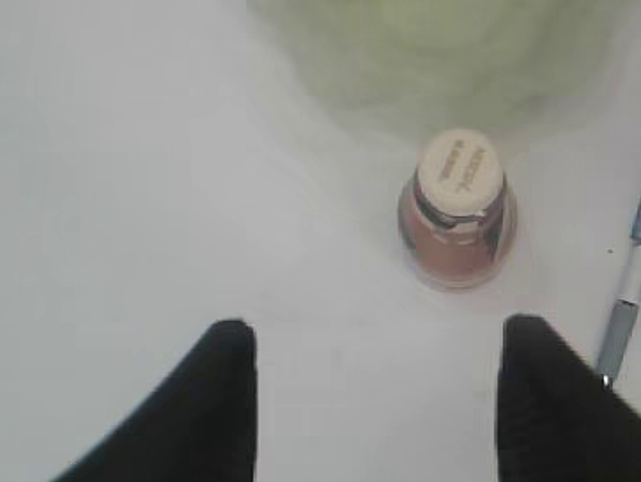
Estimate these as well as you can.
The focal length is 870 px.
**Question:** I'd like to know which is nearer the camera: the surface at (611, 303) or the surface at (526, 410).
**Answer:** The surface at (526, 410)

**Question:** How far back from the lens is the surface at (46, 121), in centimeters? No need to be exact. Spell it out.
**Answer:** Fifty-three centimetres

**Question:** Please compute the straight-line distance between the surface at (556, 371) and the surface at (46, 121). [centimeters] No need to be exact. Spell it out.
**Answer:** Forty-eight centimetres

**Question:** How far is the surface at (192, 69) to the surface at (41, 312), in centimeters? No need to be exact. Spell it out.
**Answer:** Sixteen centimetres

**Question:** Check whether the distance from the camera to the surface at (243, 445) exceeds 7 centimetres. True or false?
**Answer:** True

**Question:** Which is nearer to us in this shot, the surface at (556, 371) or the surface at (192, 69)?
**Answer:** The surface at (556, 371)

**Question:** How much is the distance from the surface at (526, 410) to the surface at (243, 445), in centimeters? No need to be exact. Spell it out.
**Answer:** Four centimetres

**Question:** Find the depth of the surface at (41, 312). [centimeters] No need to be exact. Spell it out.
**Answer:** Fifty-one centimetres

